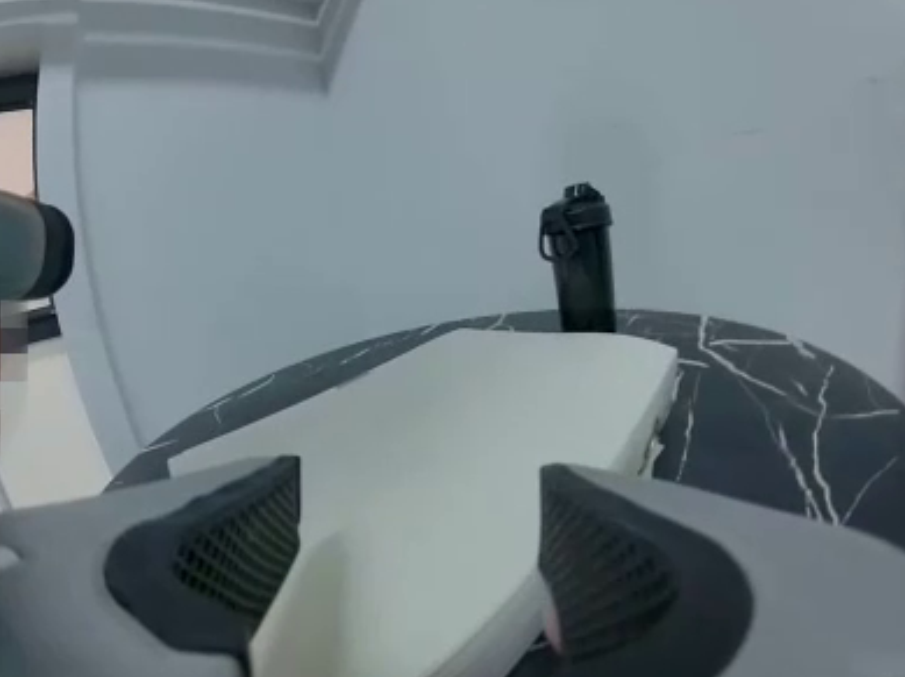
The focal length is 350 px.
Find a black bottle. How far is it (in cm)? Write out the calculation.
Position in the image: (582, 264)
Edge pixels: (546, 260), (611, 257)
Size in pixels = sqrt((611 - 546)^2 + (260 - 257)^2) = 65 px
Actual size ≈ 8.1 cm
Distance = focal length * actual size / size in pixels = 350 * 8.1 / 65 = 43.6 cm
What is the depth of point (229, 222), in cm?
111.8
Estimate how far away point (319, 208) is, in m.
1.36
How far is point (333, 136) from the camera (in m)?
1.39
